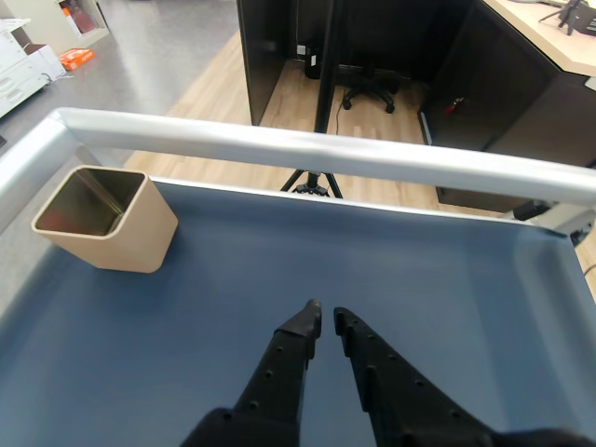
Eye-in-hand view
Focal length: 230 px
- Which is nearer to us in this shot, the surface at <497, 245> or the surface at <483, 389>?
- Going with the surface at <483, 389>.
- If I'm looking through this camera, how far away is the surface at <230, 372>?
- Around 233 millimeters.
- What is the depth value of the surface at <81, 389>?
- Its depth is about 220 millimeters.
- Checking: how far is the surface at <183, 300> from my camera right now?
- Close to 263 millimeters.
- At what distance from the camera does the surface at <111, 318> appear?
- Roughly 251 millimeters from the viewpoint.
